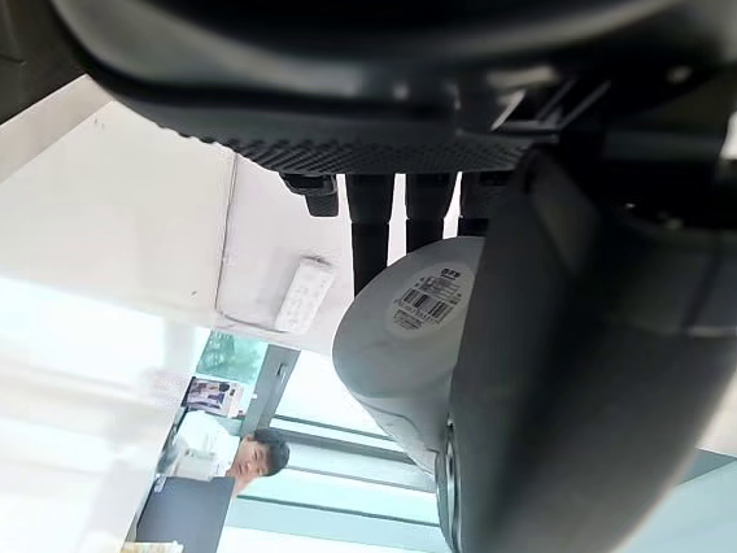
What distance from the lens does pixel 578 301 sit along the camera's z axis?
4.3cm

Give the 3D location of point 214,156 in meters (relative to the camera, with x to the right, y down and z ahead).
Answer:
(-0.221, -0.173, 0.569)

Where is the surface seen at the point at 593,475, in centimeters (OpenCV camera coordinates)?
(3.2, 2.8, 5.3)

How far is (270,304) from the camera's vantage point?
913 mm

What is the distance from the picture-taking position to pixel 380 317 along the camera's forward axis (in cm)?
12.5

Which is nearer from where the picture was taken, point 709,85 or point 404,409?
point 709,85

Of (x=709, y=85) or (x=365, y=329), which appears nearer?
(x=709, y=85)

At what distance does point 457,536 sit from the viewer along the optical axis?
0.246 ft

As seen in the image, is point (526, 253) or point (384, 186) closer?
point (526, 253)

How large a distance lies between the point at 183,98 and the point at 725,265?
0.067 m

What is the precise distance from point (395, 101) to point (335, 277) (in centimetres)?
80.5

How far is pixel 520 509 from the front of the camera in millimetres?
60

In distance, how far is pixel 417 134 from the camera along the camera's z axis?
0.192ft

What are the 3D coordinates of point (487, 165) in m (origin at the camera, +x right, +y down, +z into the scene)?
(0.023, -0.021, 0.075)

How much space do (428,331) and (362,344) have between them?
23 millimetres

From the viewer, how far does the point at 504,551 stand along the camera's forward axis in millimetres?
66

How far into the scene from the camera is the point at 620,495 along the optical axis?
5.4 centimetres

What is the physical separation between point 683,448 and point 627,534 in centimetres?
2.1

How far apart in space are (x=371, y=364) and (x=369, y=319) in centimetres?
1.8

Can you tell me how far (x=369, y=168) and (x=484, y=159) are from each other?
2.3 cm

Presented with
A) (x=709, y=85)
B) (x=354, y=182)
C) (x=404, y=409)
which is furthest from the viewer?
(x=354, y=182)

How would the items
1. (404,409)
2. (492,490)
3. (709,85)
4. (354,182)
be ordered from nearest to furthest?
(709,85), (492,490), (404,409), (354,182)

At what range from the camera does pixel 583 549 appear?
0.062 meters
